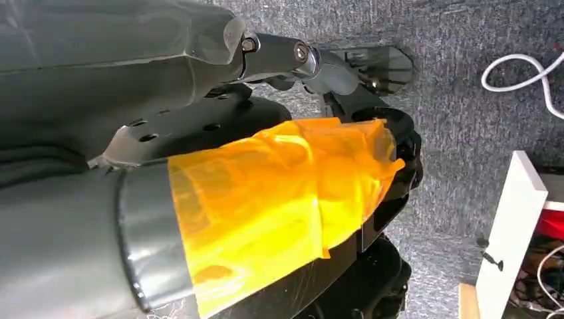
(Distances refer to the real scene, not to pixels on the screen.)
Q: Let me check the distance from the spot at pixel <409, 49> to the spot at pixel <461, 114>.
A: 158 mm
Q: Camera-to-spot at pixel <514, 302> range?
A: 612 mm
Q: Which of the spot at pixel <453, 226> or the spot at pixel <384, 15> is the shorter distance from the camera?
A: the spot at pixel <384, 15>
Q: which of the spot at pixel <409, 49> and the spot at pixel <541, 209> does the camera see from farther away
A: the spot at pixel <409, 49>
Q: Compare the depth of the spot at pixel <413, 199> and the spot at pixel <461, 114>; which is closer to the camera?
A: the spot at pixel <461, 114>
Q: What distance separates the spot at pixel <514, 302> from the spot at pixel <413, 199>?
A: 297 mm
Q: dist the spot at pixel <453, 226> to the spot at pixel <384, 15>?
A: 489 mm
